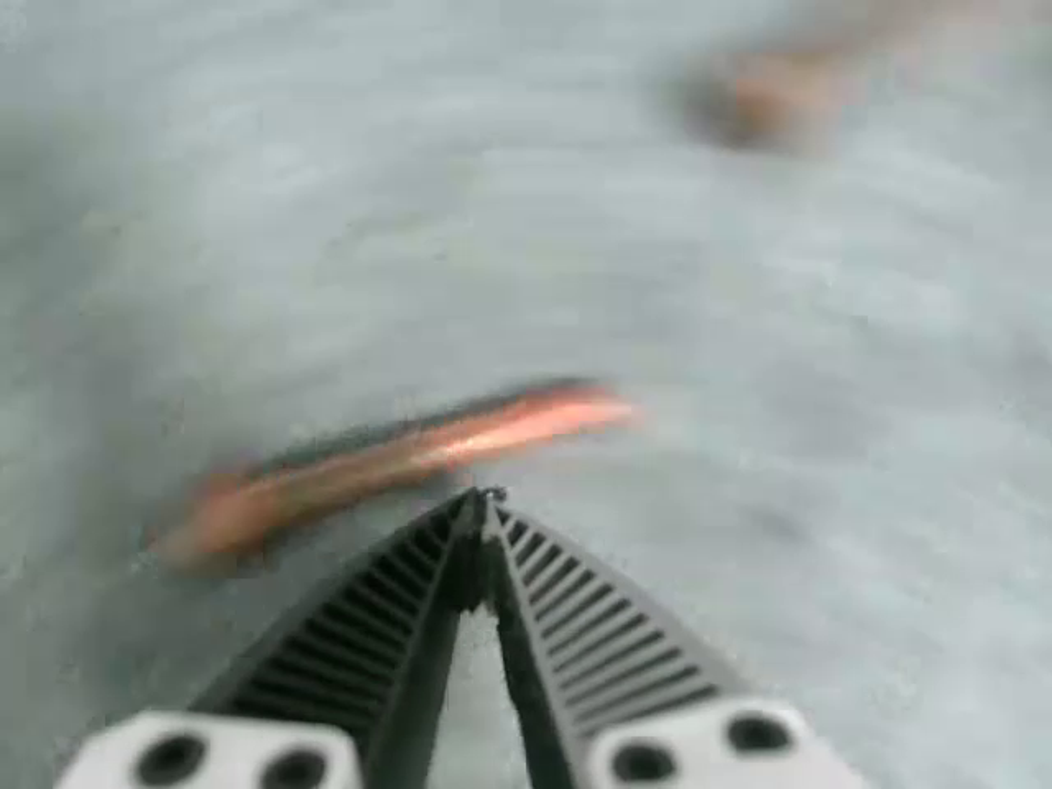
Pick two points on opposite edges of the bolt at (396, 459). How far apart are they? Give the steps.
Real size ≈ 8.6 cm
Edges: (162, 538), (603, 391)
Size in the image = √((603 − 162)² + (538 − 391)²) = 465 px
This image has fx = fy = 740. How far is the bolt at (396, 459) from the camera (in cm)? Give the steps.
Depth = focal length × real size ÷ size in the image = 740 × 8.6 ÷ 465 = 13.7 cm
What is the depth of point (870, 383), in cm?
13.0
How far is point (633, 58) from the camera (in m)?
0.138
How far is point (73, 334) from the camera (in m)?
0.142
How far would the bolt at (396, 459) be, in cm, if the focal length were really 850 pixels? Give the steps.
Depth = focal length × real size ÷ size in the image = 850 × 8.6 ÷ 465 = 15.7 cm
